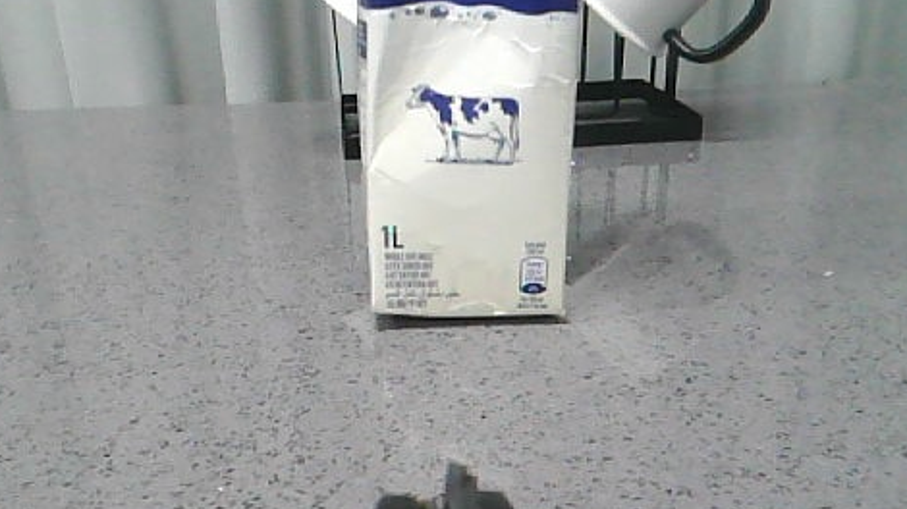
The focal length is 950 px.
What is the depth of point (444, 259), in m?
0.350
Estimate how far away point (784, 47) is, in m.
0.754
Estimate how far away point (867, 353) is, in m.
0.336
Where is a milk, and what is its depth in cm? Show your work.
Location: (467, 2)
Opposite edges: (361, 117), (572, 117)
Span in pixels = 572 - 361 = 211 px
Physical span ≈ 7.3 cm
Depth = focal length * physical span / span in pixels = 950 * 7.3 / 211 = 32.9 cm
